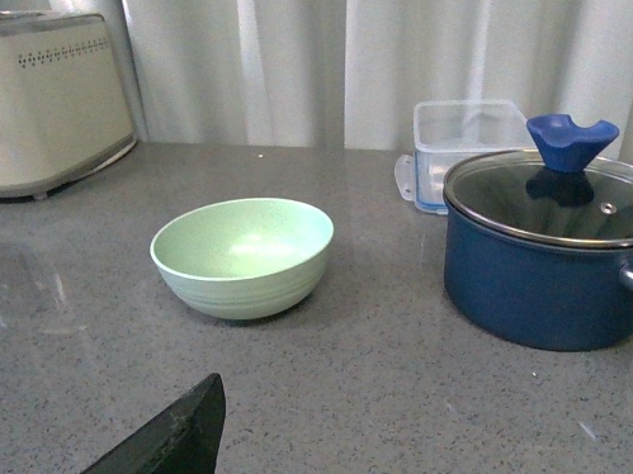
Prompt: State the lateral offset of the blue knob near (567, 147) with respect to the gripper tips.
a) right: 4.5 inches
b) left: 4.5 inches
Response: a) right: 4.5 inches

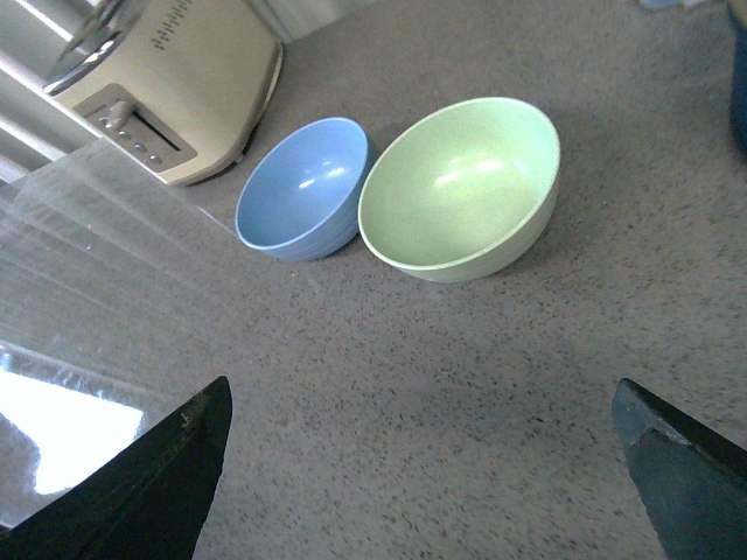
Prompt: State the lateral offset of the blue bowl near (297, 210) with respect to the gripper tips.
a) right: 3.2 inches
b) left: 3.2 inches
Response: b) left: 3.2 inches

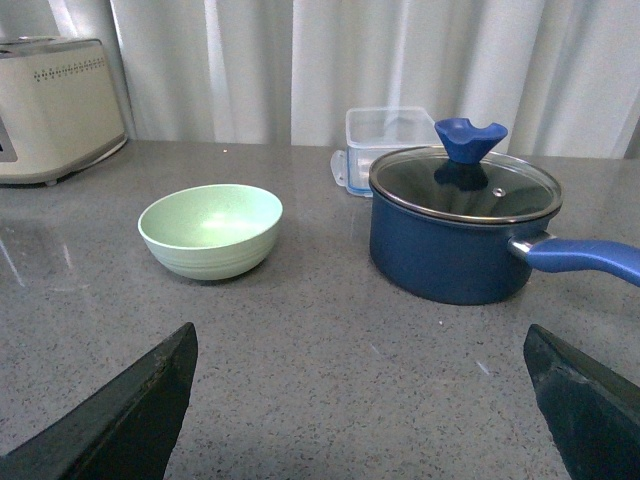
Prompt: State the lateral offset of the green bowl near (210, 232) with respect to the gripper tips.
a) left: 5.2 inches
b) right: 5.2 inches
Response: a) left: 5.2 inches

